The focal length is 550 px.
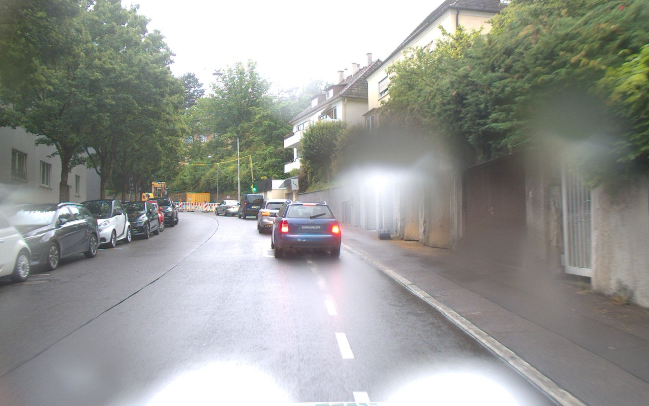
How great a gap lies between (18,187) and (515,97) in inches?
954

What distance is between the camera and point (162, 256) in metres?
14.7

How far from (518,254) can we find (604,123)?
4264 mm

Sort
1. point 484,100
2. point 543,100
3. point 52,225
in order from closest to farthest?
point 543,100, point 484,100, point 52,225

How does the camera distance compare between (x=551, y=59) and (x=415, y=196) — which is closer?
(x=551, y=59)

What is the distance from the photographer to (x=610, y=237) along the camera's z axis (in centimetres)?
772

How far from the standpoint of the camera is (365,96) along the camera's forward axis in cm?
5293

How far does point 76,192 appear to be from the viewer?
119ft

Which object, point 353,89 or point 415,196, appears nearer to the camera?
point 415,196

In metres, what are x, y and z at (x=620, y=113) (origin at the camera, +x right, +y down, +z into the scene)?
(3.47, -0.98, 6.51)

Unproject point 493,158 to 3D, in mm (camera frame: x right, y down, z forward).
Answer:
(3587, -859, 11956)

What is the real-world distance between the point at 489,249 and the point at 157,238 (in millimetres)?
14431

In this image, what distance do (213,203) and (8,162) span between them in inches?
1569

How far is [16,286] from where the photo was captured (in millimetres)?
10309

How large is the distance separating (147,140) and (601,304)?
28862mm

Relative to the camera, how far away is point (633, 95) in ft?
20.4

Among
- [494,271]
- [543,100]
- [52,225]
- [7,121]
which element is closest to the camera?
[543,100]

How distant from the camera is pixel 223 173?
7047 centimetres

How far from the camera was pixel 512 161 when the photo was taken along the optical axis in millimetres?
11081

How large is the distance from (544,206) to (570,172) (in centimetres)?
95

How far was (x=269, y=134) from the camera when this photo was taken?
70933 mm

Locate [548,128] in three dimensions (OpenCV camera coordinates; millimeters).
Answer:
(3409, -1067, 8525)
